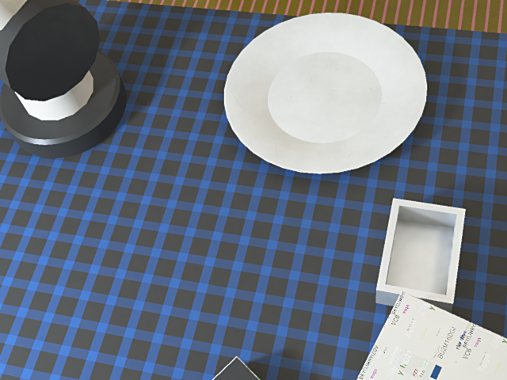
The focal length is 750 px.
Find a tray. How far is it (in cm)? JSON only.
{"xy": [421, 253], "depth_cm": 71.9}
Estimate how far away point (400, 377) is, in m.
0.60
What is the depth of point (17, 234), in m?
0.79
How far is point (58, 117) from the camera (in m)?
0.82
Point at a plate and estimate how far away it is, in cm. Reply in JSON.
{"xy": [325, 93], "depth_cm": 83.1}
